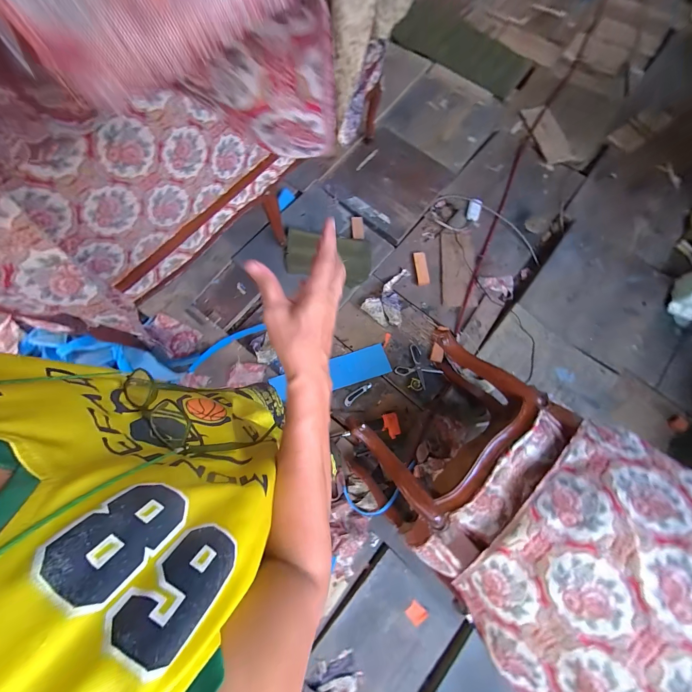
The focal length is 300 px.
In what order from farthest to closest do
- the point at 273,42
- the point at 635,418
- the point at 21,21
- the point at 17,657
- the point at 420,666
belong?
the point at 635,418
the point at 420,666
the point at 273,42
the point at 21,21
the point at 17,657

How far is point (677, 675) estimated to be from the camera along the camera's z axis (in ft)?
1.58

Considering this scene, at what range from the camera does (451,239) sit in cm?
156.8

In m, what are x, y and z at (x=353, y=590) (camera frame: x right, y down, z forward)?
(0.028, 0.959, 1.166)

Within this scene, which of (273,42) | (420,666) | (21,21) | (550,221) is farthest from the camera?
(550,221)

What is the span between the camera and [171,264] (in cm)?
106.4

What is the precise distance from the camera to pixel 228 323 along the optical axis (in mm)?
1432

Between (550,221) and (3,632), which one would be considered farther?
(550,221)

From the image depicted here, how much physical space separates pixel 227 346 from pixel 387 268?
0.86 m

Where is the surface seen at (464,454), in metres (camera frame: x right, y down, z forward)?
(0.495, 0.455, 1.248)

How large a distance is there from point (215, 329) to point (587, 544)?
140.9 centimetres

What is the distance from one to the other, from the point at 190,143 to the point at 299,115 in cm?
51.6

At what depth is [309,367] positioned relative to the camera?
321 mm

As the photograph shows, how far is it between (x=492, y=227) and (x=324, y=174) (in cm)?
94.3

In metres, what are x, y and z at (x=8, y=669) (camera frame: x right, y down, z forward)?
(-0.122, 0.117, 0.107)

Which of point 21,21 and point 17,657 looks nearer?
point 17,657

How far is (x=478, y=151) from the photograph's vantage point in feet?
5.71

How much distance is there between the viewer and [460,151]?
5.669ft

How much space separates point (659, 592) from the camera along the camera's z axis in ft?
1.73

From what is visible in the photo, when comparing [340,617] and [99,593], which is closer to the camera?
[99,593]

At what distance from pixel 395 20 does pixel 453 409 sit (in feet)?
4.62

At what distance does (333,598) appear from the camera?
1151mm

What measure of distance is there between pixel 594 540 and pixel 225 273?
161.7 cm
